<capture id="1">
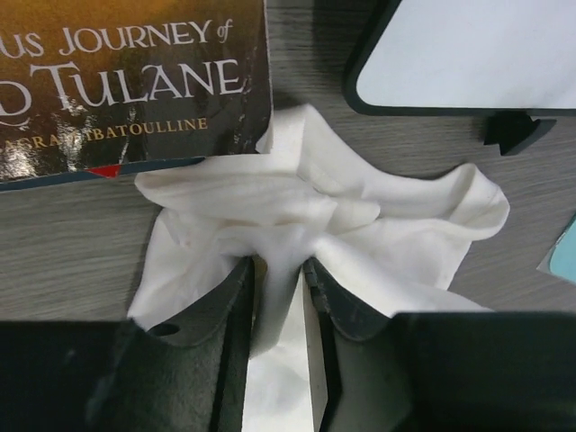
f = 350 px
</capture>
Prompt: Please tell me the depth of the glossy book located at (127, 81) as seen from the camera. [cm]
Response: Its depth is about 9.1 centimetres.

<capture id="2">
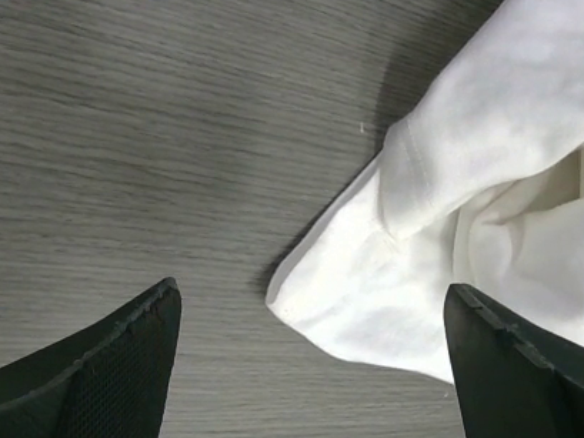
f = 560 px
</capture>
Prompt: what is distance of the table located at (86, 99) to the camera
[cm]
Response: Estimated at 18.0 centimetres.

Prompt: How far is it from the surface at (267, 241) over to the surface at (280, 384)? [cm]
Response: Approximately 6.4 centimetres.

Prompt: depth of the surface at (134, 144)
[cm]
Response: About 18.9 centimetres from the camera.

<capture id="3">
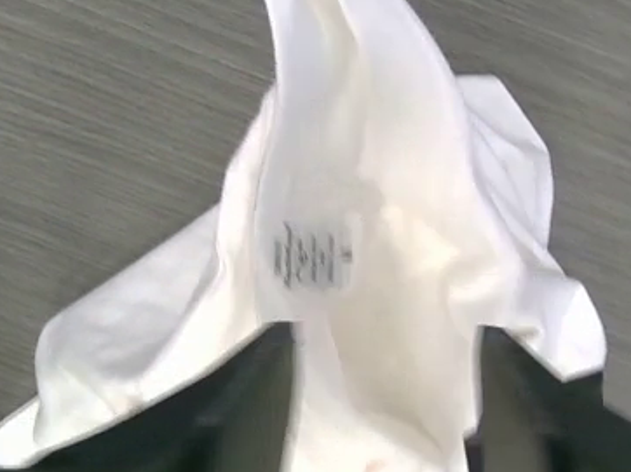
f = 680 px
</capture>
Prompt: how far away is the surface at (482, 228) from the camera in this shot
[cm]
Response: 21.7 centimetres, roughly.

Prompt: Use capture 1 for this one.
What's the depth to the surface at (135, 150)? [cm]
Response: About 9.9 centimetres from the camera.

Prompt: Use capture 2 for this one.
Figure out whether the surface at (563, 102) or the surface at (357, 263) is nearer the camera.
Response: The surface at (563, 102), I think.

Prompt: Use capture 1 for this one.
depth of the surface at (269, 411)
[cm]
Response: The camera is 17.6 centimetres from the surface at (269, 411).

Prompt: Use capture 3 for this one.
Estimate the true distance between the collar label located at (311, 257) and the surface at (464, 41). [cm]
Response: It's about 14.5 centimetres.

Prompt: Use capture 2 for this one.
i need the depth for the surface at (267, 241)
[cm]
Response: I'd estimate 21.6 centimetres.

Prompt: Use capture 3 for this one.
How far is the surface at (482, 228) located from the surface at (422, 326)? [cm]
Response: Around 3.8 centimetres.

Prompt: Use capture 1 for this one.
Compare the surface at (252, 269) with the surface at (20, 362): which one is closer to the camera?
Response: The surface at (20, 362).

